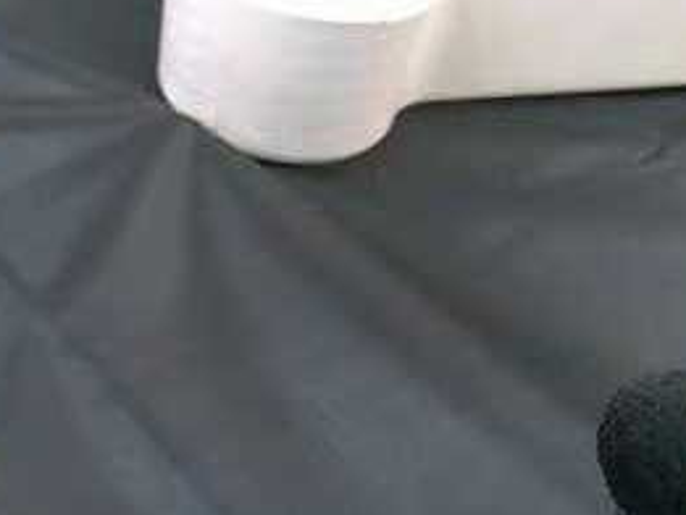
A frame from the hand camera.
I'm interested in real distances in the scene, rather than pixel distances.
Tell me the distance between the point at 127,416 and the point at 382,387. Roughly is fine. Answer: 4 cm
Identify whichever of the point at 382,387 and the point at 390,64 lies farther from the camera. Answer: the point at 390,64
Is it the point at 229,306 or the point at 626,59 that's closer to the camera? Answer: the point at 229,306
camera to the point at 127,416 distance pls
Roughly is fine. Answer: 14 cm
